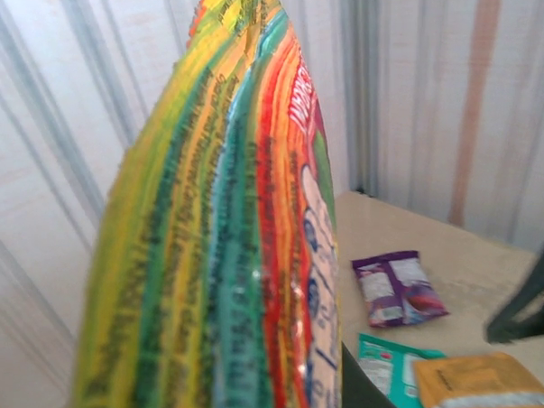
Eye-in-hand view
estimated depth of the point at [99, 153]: 507mm
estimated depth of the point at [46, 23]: 419mm
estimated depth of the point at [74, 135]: 478mm
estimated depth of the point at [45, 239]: 491mm
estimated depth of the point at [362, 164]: 963mm
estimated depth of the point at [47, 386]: 556mm
